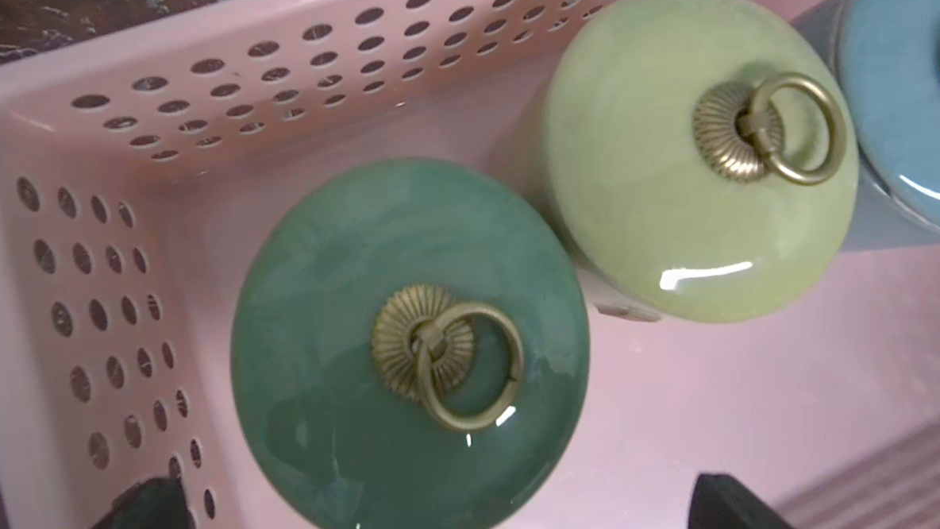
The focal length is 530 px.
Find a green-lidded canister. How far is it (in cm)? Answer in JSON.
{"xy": [409, 326], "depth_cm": 10.6}
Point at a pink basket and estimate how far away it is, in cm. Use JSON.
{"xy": [901, 408], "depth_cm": 21.8}
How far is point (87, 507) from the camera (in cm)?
11.4
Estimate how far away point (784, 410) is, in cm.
21.2
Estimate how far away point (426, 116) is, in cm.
20.7
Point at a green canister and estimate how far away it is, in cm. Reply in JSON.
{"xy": [679, 150], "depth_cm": 12.1}
